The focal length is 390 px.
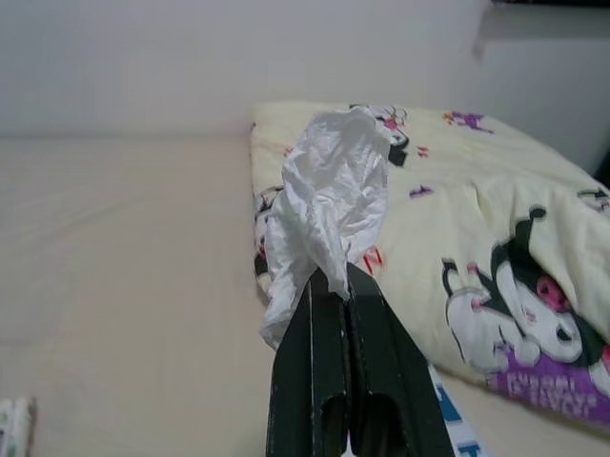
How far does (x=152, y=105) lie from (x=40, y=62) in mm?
241

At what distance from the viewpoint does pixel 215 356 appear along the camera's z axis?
0.46 metres

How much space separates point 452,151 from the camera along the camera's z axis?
0.84 metres

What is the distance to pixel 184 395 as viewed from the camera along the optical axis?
414 millimetres

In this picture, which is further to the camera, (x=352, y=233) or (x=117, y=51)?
(x=117, y=51)

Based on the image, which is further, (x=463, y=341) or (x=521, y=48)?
(x=521, y=48)

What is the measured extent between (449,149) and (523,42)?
401mm

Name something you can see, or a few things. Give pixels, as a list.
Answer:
- crumpled white tissue (324, 204)

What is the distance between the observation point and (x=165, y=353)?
17.97 inches

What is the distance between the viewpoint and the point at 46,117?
898mm

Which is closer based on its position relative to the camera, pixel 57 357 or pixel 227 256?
pixel 57 357

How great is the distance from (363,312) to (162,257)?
56.6 centimetres

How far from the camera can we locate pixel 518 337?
39.5 centimetres

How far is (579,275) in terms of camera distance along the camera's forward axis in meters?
0.41

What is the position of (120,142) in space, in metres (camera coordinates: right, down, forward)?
(-0.433, -0.194, 0.913)

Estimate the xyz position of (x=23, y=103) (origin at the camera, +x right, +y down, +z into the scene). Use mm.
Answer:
(-637, -275, 878)

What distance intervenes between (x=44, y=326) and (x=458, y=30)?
3.352 ft

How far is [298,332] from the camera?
0.249ft
